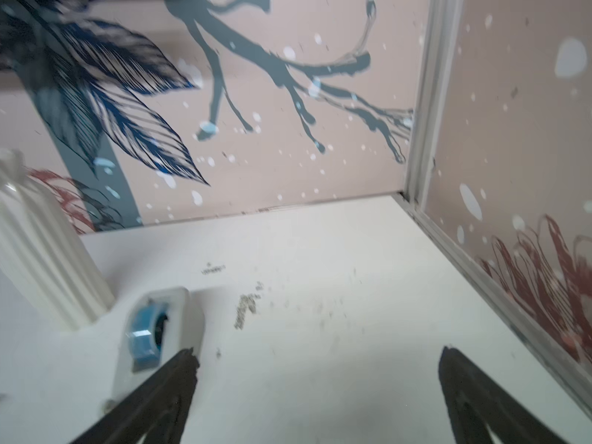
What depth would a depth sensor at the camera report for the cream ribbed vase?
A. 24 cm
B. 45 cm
A
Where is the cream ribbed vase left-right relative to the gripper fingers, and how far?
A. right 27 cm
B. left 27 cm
B
